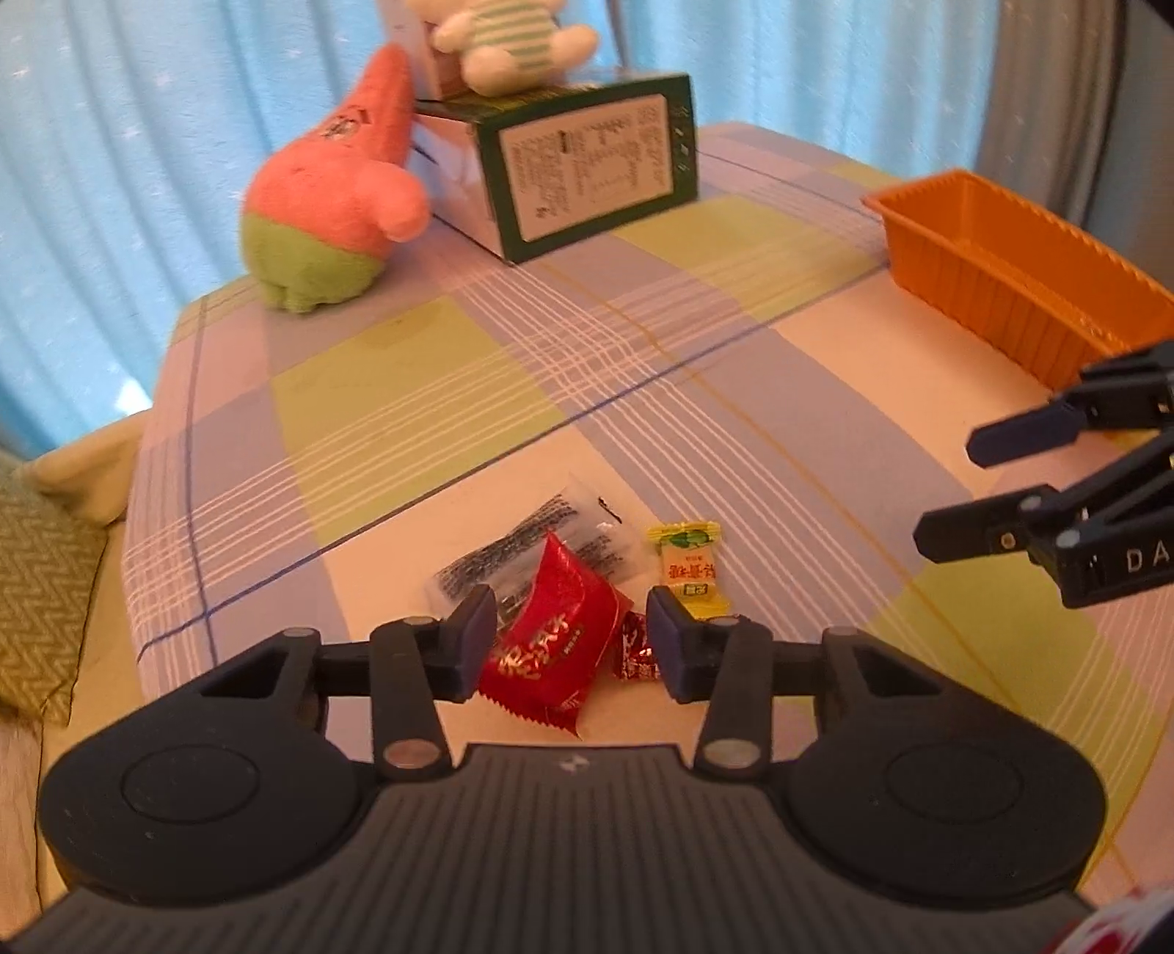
**In pixel coordinates with the origin at the top-left and y increasing downward, which has the larger y value: the pink plush toy or the red snack packet @ <540, 667>?**
the red snack packet

**If the image were displayed upside down on a monitor, which of the red snack packet @ <540, 667> or the pink plush toy would a viewer see further up the screen?**
the red snack packet

**If I poke the right side of the pink plush toy, as seen in the image, does it move closer to the red snack packet @ <540, 667>?**
no

**If x runs from the photo's left edge rightward, is the red snack packet @ <540, 667>'s x minus the pink plush toy's x positive?**
yes

**If the camera's view of one object were obstructed by the other after lining them up, which would be doing the obstructing, the red snack packet @ <540, 667> or the pink plush toy?**
the red snack packet

**If a depth image from this camera shows near things brighter, would the red snack packet @ <540, 667> appear brighter than the pink plush toy?**
yes

